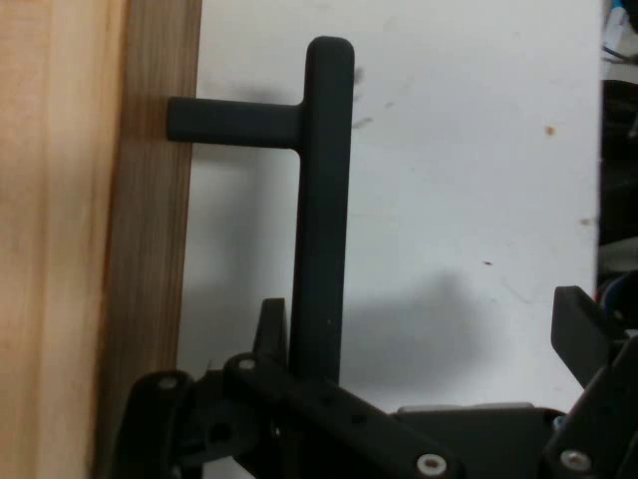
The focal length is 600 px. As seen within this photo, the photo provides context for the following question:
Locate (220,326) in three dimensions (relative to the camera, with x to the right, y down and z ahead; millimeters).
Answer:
(-39, 35, 238)

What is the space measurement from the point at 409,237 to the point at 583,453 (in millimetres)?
156

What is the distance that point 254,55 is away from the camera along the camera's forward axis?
0.249m

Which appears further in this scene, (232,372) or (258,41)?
(258,41)

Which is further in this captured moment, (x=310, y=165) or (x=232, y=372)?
(x=310, y=165)

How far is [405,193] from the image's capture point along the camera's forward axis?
24.9 cm

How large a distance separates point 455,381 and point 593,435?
5.78 inches

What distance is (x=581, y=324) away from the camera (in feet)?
0.532

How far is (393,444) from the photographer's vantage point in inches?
3.90

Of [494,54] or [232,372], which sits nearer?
[232,372]

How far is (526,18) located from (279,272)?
15.1cm

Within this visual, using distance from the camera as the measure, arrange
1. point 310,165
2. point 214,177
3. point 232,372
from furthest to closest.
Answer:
point 214,177 → point 310,165 → point 232,372

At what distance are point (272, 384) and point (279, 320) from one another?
0.040 metres

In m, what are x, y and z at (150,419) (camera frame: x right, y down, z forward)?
(-0.032, 0.034, 0.113)

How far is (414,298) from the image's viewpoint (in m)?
0.246

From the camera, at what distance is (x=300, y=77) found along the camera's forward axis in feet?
0.820

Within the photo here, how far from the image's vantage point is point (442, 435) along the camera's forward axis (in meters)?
0.110

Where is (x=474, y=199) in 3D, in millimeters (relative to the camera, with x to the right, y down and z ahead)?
(64, -16, 251)

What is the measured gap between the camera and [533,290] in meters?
0.249

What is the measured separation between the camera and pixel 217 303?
239 mm

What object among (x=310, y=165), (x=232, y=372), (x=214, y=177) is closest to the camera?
(x=232, y=372)
